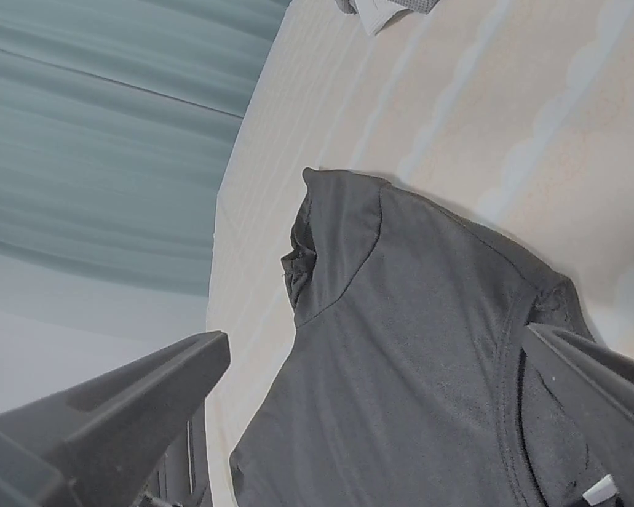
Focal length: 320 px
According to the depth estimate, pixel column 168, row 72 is 126.4 cm from the camera.
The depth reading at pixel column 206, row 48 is 120.7 cm.
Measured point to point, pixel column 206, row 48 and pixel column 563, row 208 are 153.3 cm apart.
